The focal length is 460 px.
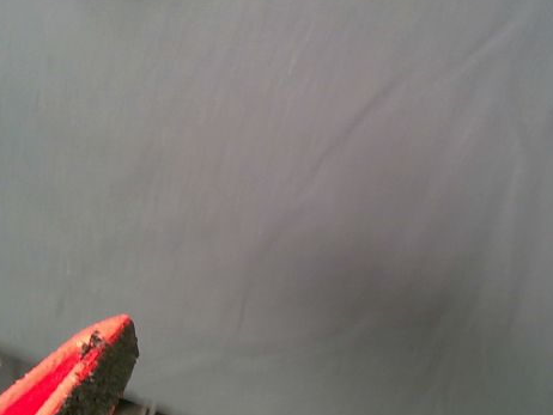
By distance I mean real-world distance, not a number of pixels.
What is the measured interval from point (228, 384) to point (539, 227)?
0.848ft

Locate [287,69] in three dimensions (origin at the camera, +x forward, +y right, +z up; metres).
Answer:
(0.314, 0.008, 0.094)

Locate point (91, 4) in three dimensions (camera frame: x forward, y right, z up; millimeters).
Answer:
(314, -121, 134)

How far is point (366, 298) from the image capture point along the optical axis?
0.333 metres

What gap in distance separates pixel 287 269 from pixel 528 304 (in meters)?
0.182

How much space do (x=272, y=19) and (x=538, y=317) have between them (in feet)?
0.953

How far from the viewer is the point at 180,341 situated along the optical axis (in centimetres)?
34.3

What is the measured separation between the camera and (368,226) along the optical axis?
32.5 centimetres

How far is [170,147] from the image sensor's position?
1.061ft

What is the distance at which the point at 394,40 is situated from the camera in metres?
0.309

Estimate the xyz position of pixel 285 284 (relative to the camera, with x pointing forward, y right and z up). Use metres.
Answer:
(0.334, 0.007, -0.055)

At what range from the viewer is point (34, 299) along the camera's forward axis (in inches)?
13.44

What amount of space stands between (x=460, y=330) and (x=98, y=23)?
1.094ft

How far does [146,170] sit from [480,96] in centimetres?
23.8

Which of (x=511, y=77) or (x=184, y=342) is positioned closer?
(x=511, y=77)

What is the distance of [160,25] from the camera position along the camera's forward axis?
0.314m

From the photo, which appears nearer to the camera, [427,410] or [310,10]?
[310,10]

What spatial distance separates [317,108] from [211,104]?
7.3 cm

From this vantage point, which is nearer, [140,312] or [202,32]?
[202,32]

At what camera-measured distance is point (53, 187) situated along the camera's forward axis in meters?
0.329

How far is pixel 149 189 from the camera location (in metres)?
0.328
